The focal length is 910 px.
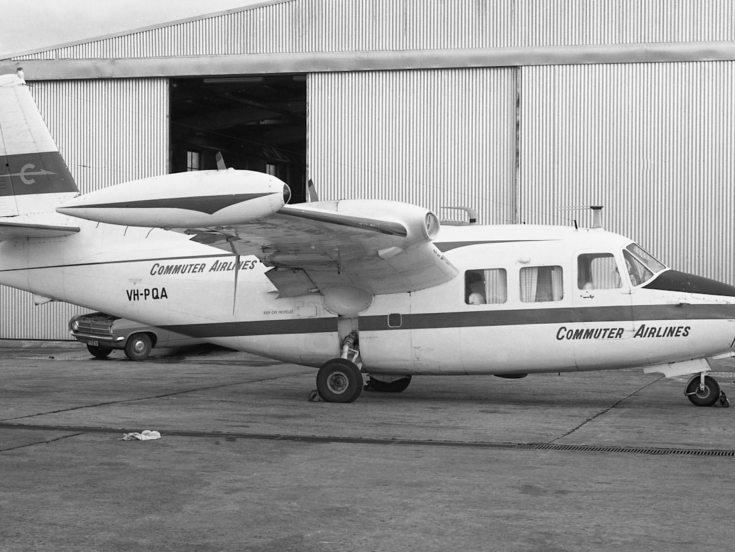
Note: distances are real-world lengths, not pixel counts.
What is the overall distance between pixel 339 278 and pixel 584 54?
1247 cm

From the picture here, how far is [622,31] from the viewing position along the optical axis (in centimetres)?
2358

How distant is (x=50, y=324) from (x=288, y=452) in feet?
59.7

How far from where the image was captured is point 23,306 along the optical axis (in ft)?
83.4

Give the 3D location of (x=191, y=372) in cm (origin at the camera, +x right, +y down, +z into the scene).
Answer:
(-358, 196, 1836)

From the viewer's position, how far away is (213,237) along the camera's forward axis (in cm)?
1205

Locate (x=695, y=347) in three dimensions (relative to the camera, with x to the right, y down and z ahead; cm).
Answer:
(431, 95, 1213)

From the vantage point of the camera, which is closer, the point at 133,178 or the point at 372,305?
the point at 372,305

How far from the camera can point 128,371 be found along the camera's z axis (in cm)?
1834

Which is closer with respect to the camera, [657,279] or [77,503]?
[77,503]

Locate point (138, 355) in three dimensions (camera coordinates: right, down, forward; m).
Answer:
(-5.36, 1.86, 21.16)

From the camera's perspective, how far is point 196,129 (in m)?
32.4

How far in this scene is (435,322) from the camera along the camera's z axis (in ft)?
42.1

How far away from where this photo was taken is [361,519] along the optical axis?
618 centimetres

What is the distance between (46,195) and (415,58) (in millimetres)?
11536

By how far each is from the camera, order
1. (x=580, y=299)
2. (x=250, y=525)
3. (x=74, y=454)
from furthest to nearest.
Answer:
(x=580, y=299) → (x=74, y=454) → (x=250, y=525)

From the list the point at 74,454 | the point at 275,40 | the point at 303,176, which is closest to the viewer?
the point at 74,454

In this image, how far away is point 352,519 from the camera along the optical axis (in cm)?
620

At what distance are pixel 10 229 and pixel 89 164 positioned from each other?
1218 centimetres

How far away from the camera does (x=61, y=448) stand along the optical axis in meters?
8.83

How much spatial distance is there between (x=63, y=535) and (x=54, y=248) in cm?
928

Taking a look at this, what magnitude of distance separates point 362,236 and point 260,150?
26494 millimetres

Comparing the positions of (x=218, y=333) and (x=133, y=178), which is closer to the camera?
(x=218, y=333)
